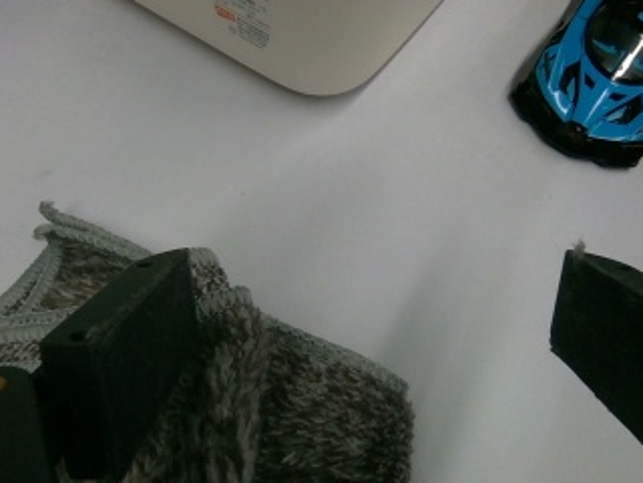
depth from camera for the surface at (352,246)
No need to be exact. Don't use digits.
Answer: Eighteen centimetres
Of the grey fuzzy cloth at (312,401) and the surface at (167,286), which lies nearer to the camera?
Answer: The surface at (167,286)
What distance is the surface at (459,300) from the camera at? No need to be exact. Don't use digits.
Answer: Seventeen centimetres
Distance of the surface at (139,373) from the lens? No need to be exact. Don't use digits.
Answer: Seven centimetres
Please determine how far apart the grey fuzzy cloth at (312,401) and the surface at (609,69) are. No need to be exact. Don't use digits.
Answer: Twenty centimetres
